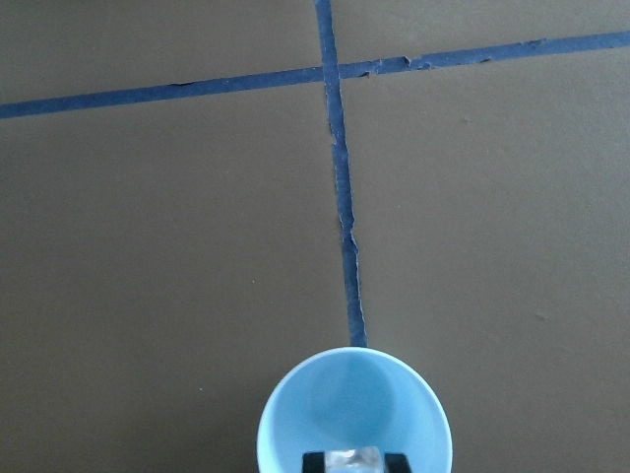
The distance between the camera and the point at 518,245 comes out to twenty-seven centimetres.
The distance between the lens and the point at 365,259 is twenty-seven centimetres.
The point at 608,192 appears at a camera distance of twenty-seven centimetres.
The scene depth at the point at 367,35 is twenty-nine centimetres.
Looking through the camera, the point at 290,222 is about twenty-eight centimetres away.
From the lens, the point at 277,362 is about twenty-seven centimetres away.
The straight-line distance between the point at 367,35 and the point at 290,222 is thirteen centimetres.
